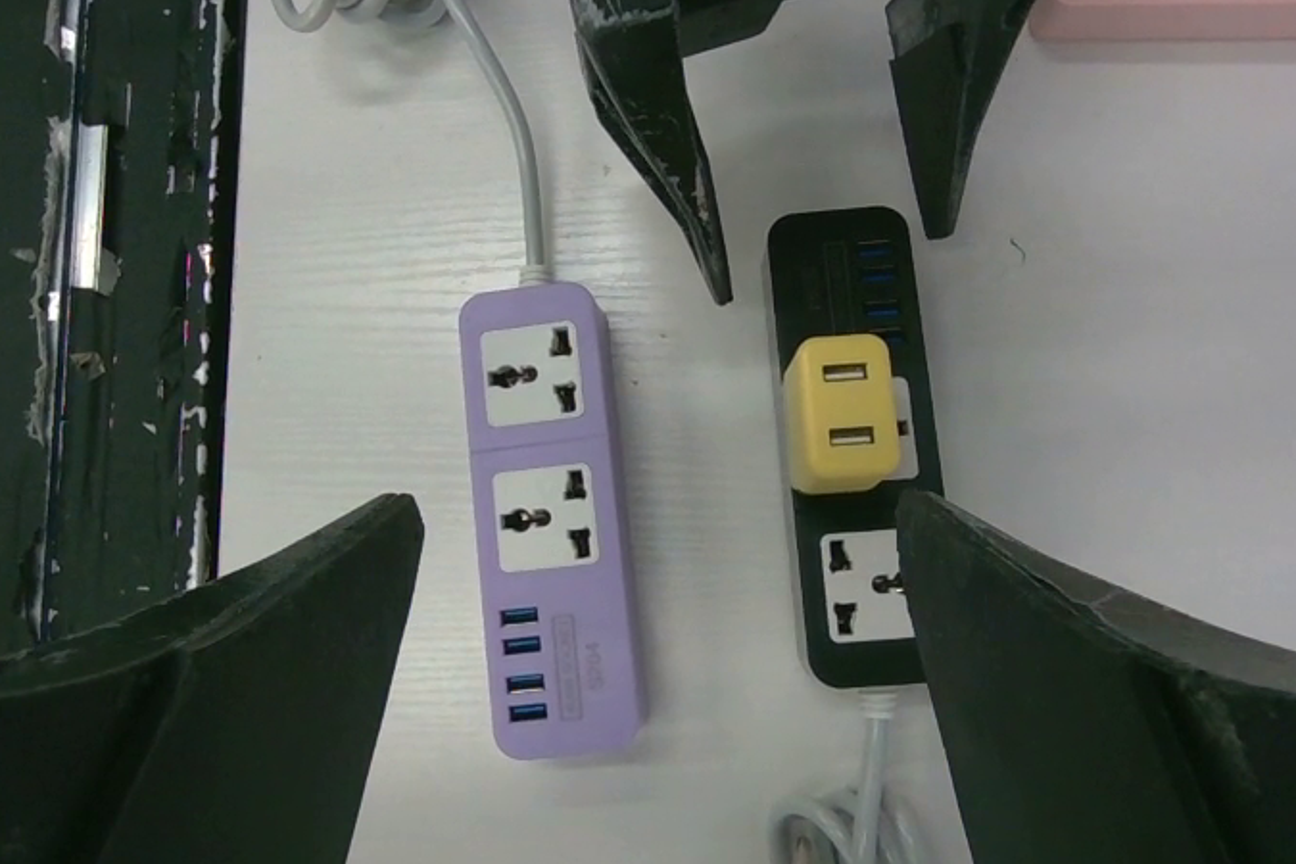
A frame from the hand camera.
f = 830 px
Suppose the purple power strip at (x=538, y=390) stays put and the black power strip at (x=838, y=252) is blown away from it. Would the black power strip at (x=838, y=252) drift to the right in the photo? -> yes
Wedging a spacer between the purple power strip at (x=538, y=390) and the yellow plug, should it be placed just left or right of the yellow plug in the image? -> left
